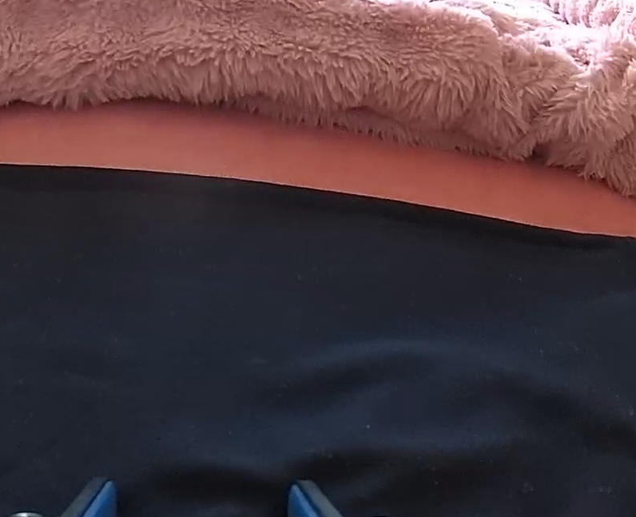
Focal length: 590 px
[request] From the viewpoint of this shot, is the surface at (116, 129) under 50 cm away?
[reply] Yep
[request] distance from camera to the surface at (403, 59)? Report lengths in centimetres. Number only.
[reply] 34.8
[request] distance from the fuzzy pink blanket at (132, 25) to the surface at (229, 346)? Report lengths in centimetres. Number only. Answer 'n/a' if you can't see it.
[reply] 23.5
